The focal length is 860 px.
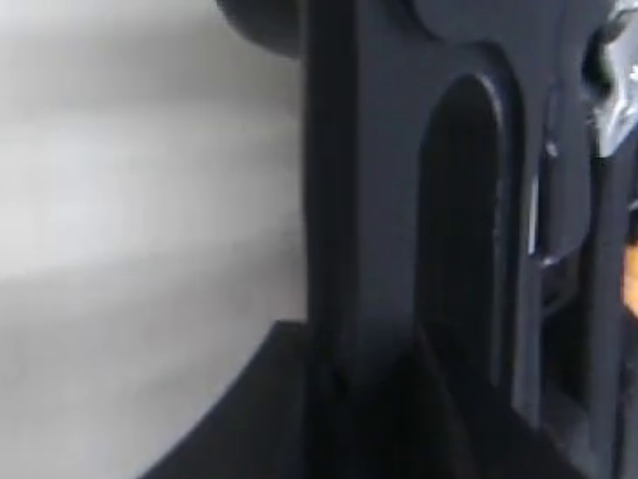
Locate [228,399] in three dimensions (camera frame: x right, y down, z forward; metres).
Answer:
(-0.010, 0.017, 0.094)

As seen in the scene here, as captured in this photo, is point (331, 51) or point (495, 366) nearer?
point (331, 51)

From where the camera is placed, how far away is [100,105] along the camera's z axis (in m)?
0.193

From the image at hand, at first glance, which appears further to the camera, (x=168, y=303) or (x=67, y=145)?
(x=168, y=303)

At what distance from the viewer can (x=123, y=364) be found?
0.213 metres

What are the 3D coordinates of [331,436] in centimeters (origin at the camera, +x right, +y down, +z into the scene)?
(0.1, 2.3, 10.4)

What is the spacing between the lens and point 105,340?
0.209m

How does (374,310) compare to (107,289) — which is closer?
(374,310)

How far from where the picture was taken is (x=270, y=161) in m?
0.218

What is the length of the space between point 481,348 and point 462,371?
0.024 m

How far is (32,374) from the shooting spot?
20.3cm

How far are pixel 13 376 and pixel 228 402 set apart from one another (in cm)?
12.3

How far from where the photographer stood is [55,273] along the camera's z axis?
198 millimetres

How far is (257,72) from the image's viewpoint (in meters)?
0.211

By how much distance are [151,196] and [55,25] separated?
0.146ft

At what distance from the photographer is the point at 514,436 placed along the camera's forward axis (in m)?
0.087

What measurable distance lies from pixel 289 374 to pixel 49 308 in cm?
11.6

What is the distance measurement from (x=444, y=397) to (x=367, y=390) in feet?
0.038

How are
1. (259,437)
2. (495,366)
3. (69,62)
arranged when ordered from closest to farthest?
(259,437) → (495,366) → (69,62)

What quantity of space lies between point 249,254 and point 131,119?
47 mm

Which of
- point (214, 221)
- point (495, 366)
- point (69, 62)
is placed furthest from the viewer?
point (214, 221)

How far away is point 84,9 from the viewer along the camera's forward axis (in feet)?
0.612

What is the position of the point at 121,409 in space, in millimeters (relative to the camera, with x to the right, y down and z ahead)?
(-48, 41, 216)
